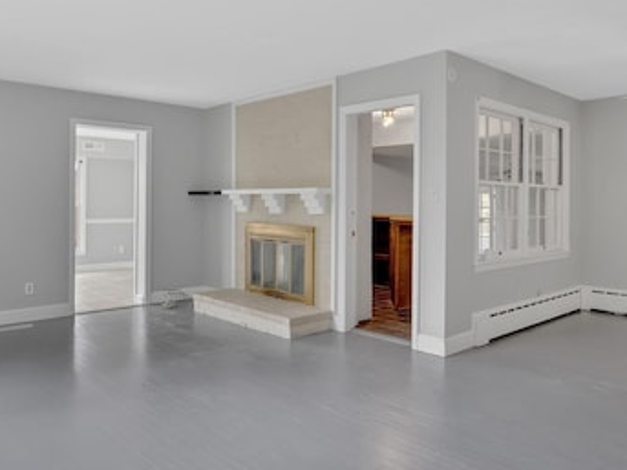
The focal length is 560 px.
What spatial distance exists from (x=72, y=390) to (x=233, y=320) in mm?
2162

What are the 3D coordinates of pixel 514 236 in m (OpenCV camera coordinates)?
(1.99, 0.01, 5.40)

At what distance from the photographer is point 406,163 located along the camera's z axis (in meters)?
8.83

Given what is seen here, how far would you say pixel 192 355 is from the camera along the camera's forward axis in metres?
4.57

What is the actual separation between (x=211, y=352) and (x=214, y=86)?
109 inches

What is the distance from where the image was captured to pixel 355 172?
5.29 m

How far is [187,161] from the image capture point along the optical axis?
708cm

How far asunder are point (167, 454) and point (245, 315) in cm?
277

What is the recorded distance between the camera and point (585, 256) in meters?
6.30

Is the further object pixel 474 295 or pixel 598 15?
pixel 474 295

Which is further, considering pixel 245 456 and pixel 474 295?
pixel 474 295

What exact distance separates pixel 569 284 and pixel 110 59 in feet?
17.1

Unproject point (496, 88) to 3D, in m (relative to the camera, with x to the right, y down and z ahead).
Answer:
(1.65, -1.31, 4.84)

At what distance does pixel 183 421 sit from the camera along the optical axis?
10.6ft

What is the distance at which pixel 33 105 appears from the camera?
19.1ft

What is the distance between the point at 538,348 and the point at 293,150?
10.0 ft

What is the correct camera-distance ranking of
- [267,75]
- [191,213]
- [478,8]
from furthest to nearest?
1. [191,213]
2. [267,75]
3. [478,8]

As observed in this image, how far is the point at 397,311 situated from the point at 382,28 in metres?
3.30

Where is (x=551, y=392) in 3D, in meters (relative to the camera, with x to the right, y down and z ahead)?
(1.56, 1.03, 3.64)

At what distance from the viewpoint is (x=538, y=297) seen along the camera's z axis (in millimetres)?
5578

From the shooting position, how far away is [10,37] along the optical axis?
4.16 metres

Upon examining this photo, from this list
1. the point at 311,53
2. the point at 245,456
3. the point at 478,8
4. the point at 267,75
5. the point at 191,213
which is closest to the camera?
the point at 245,456

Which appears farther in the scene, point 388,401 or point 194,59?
point 194,59
